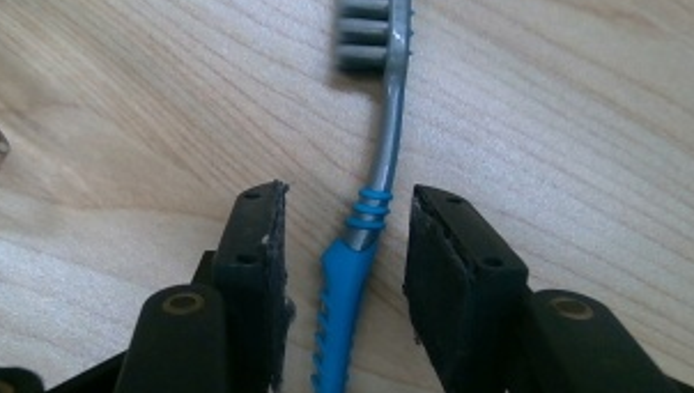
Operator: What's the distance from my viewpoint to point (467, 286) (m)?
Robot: 0.075
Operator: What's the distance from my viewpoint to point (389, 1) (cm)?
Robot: 11.5
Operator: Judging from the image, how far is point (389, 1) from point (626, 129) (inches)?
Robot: 2.7
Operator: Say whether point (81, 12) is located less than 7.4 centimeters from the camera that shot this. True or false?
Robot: False
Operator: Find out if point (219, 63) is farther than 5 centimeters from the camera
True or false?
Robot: True
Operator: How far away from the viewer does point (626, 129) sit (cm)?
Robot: 13.2
